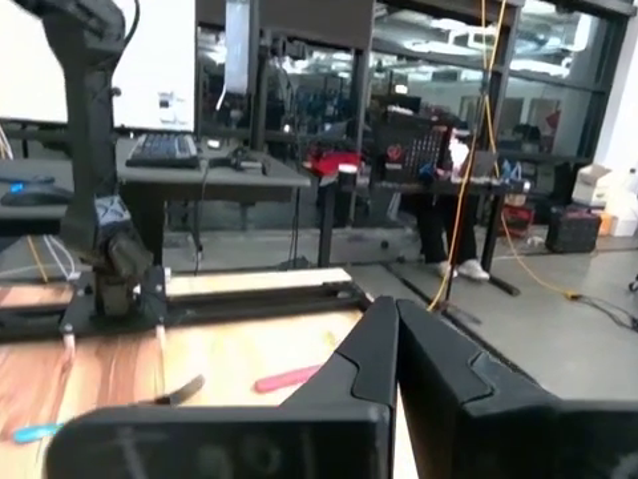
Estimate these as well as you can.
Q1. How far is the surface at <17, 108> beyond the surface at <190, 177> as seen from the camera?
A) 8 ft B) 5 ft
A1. B

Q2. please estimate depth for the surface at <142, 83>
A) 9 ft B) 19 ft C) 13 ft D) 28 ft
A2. A

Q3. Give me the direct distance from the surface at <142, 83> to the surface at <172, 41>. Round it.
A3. 1 ft

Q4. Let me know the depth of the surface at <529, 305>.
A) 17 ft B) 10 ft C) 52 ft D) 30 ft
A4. B

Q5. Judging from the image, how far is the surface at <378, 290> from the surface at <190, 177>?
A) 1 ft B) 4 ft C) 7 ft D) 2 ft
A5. C

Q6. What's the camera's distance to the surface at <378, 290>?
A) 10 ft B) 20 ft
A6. A

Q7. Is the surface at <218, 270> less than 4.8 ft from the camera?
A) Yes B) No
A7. B

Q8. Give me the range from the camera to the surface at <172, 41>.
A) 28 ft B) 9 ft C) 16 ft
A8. B

